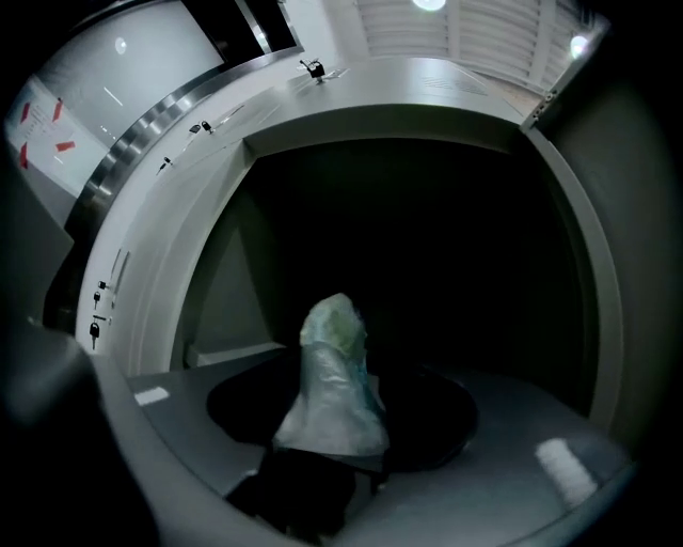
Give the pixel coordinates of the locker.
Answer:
(404, 116)

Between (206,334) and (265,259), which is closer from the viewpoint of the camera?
(206,334)

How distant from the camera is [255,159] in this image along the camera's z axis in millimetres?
141

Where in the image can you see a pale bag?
(332,384)

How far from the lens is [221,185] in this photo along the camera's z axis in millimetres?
116

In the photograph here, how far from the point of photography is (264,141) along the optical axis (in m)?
0.127

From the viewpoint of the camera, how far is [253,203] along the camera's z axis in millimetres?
170

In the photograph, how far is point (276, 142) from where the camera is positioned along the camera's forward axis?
4.97 inches

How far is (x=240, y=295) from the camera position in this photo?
0.166 metres

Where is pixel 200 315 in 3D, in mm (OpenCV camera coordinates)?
(-127, 41, 116)

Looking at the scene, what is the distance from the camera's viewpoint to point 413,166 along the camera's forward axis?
12.3 centimetres

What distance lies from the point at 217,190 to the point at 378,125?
14.6cm

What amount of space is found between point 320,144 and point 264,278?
169mm

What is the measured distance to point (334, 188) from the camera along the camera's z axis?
173mm

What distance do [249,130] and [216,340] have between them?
0.225 metres

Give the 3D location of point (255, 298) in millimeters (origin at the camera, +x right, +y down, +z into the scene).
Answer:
(-109, 36, 190)

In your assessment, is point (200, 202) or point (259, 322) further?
point (259, 322)

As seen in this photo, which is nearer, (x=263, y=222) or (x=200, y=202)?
(x=200, y=202)

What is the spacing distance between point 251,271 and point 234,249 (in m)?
0.036
